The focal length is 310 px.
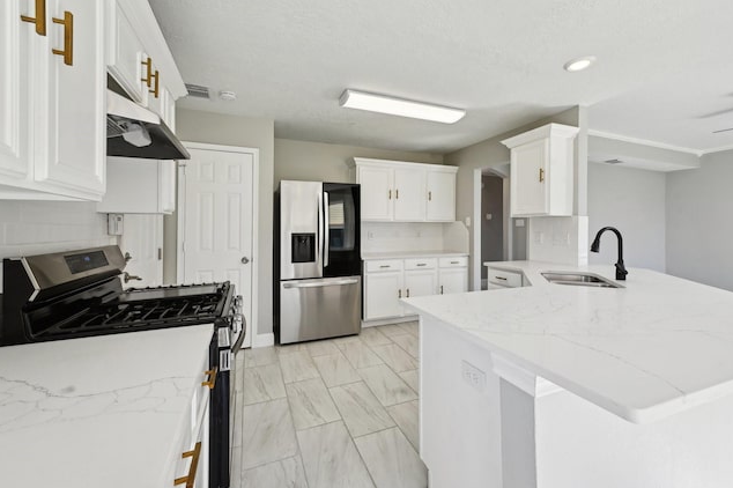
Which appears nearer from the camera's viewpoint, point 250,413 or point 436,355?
point 436,355

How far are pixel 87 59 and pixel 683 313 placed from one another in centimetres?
217

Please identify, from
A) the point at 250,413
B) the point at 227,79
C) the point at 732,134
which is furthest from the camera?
the point at 732,134

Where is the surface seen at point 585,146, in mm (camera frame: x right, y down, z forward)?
(2091, -933, 2988)

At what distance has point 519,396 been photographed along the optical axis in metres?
0.88

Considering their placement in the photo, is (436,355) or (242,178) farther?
(242,178)

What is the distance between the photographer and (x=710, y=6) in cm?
164

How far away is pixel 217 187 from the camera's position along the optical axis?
311 cm

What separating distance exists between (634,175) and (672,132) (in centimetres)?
145

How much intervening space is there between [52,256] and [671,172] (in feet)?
25.2

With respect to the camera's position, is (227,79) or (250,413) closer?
(250,413)

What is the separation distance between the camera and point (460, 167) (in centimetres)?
455

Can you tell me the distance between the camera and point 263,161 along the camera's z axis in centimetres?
326

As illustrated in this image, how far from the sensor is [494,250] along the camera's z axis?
654 cm

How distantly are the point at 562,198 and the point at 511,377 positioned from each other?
2.68 metres

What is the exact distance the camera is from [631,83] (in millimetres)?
2548

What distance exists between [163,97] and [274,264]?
2.02 metres

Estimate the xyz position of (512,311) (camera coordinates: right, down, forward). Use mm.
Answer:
(574, 266, 1228)

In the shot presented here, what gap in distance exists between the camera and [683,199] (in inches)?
203

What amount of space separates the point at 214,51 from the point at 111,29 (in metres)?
1.14

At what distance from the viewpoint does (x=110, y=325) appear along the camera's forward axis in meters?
1.13

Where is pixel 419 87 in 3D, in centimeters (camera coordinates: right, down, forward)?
(44, -130, 260)

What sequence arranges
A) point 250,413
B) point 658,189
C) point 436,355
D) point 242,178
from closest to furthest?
point 436,355 → point 250,413 → point 242,178 → point 658,189
